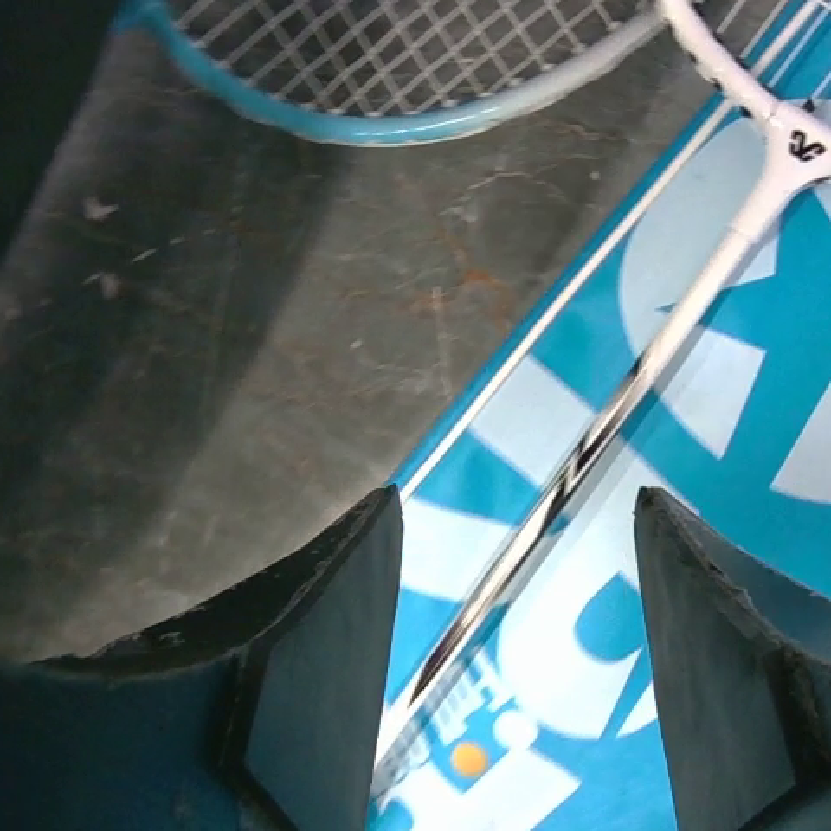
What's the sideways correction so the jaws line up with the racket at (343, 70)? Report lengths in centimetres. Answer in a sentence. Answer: The lateral shift required before the jaws line up with the racket at (343, 70) is 4.9 cm to the left.
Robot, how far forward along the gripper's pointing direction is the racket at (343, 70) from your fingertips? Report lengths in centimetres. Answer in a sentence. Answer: The approach depth from the fingertips to the racket at (343, 70) is about 12.5 cm.
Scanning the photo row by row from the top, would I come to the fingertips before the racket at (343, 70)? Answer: No.
